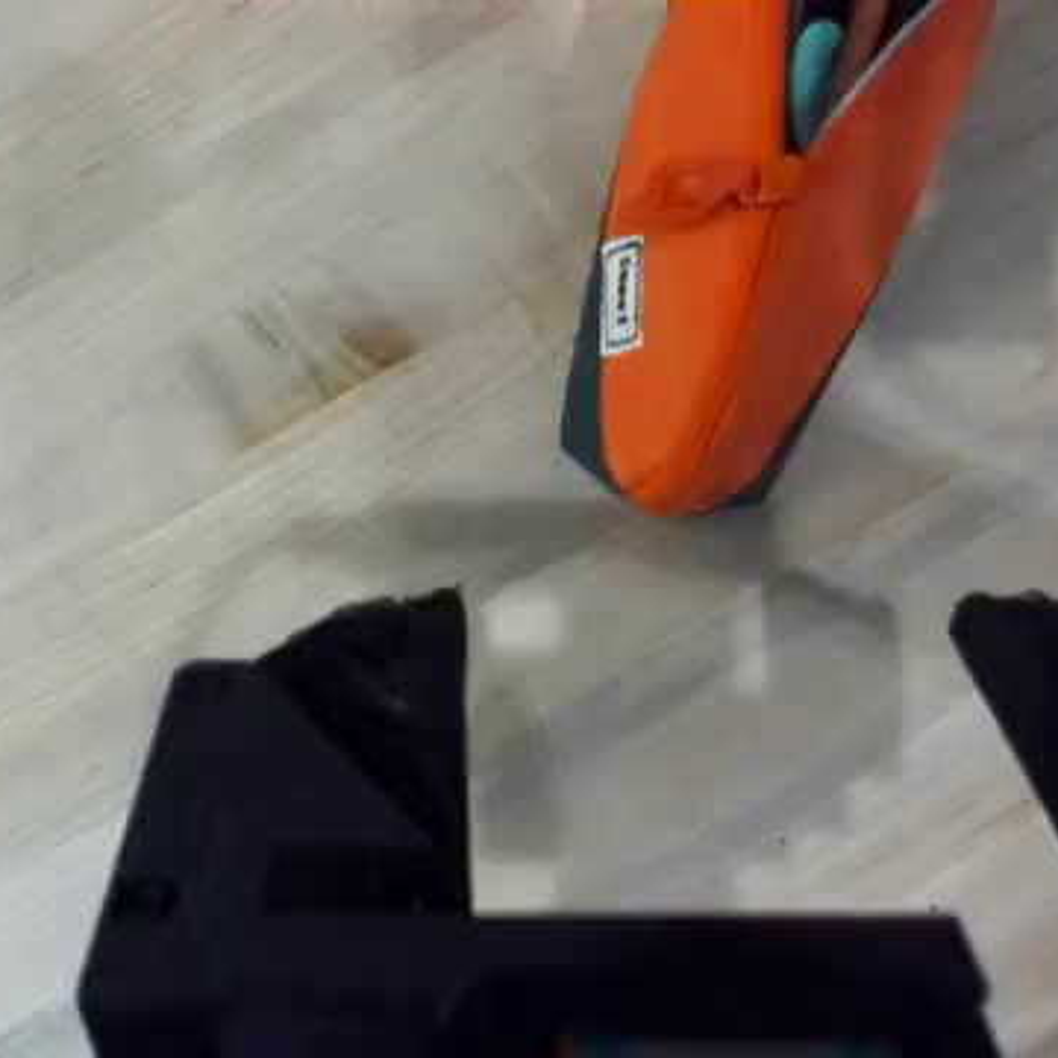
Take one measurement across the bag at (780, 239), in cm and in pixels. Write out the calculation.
Physical size ≈ 9.4 cm
Endpoints: (612, 174), (883, 280)
Size in pixels = sqrt((883 - 612)^2 + (280 - 174)^2) = 291 px
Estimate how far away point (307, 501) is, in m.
0.39
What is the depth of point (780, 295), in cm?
30.7
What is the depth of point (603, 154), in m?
0.39
